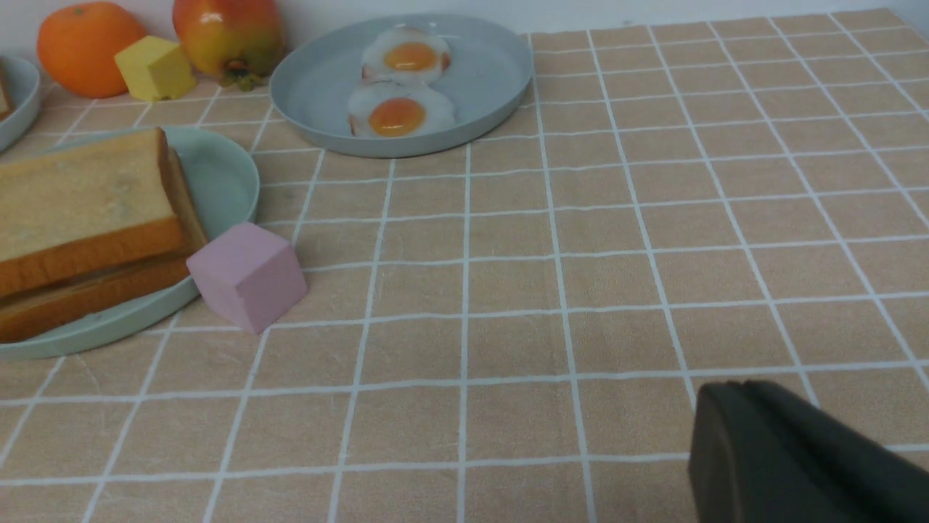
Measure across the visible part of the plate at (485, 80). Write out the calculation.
Physical size ≈ 18.5 cm
Edge pixels: (272, 99), (533, 72)
Apparent size = sqrt((533 - 272)^2 + (99 - 72)^2) = 262 px
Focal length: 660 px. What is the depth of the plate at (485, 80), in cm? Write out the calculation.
Distance = focal length * physical size / apparent size = 660 * 18.5 / 262 = 46.6 cm
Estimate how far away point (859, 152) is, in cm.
39.4
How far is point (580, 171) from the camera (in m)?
0.399
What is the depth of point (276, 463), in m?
0.266
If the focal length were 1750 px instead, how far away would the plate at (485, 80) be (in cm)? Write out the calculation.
Distance = focal length * physical size / apparent size = 1750 * 18.5 / 262 = 123.6 cm
